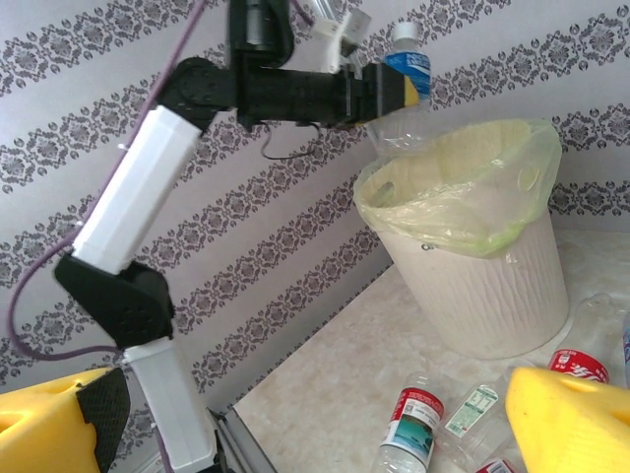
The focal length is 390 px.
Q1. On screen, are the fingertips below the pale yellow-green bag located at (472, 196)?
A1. Yep.

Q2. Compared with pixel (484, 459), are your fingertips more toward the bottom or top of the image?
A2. Top.

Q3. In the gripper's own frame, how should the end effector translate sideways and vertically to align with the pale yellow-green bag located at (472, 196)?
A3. 18.4 centimeters to the right, then 7.7 centimeters down.

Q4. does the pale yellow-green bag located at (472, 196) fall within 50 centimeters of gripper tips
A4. Yep.

